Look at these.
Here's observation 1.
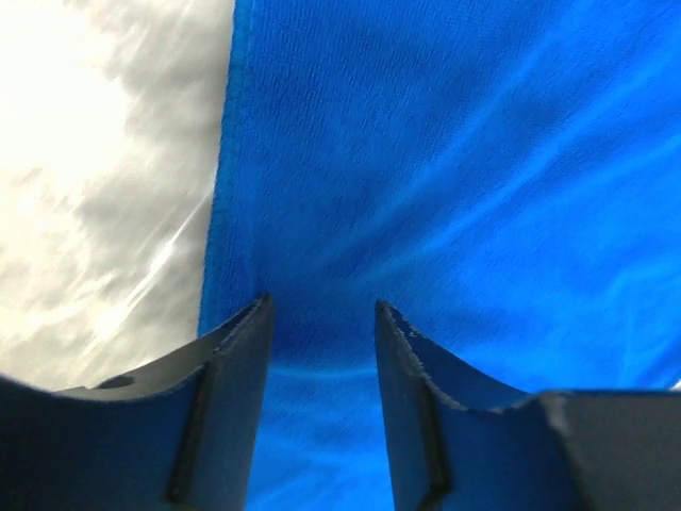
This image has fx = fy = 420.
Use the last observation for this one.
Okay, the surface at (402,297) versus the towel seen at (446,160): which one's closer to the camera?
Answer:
the towel seen at (446,160)
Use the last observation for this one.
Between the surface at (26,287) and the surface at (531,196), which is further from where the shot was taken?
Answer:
the surface at (531,196)
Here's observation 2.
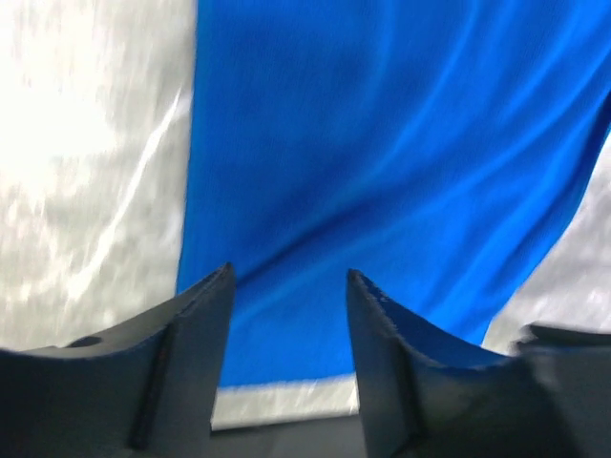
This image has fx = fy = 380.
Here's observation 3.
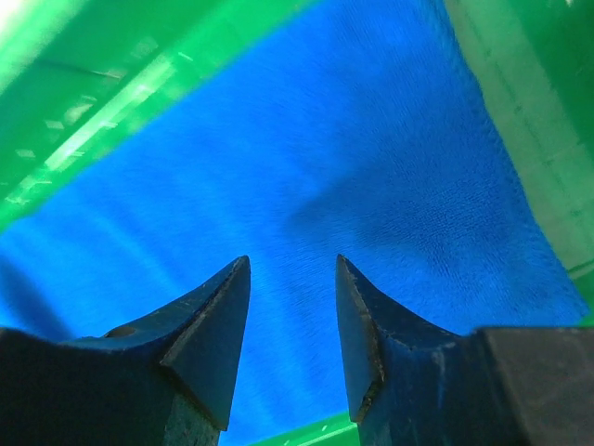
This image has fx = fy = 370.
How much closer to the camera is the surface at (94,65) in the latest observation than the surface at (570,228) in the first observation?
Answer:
3.0 cm
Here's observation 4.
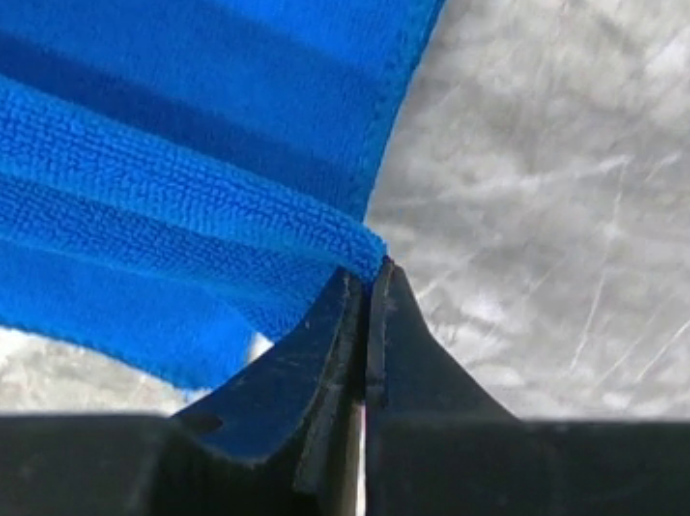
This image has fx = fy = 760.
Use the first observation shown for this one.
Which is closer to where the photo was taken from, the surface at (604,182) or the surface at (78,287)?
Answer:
the surface at (78,287)
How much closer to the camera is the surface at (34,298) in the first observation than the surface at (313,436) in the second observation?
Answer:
18.5 cm
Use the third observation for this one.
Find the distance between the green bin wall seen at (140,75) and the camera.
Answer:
17.0 cm
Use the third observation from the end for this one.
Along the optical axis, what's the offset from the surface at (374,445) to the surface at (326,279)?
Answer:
14.4 cm
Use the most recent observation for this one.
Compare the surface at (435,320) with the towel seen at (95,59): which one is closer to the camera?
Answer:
the towel seen at (95,59)
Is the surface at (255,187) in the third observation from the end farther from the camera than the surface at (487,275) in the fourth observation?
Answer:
nope
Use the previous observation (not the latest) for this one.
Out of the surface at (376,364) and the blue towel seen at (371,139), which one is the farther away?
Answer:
the blue towel seen at (371,139)
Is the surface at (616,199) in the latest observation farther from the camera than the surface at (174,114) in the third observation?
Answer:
yep
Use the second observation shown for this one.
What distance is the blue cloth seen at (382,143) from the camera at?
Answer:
19.6 cm
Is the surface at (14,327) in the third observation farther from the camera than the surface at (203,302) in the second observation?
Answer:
yep
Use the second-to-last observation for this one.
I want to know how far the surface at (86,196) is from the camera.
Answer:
20.0 cm
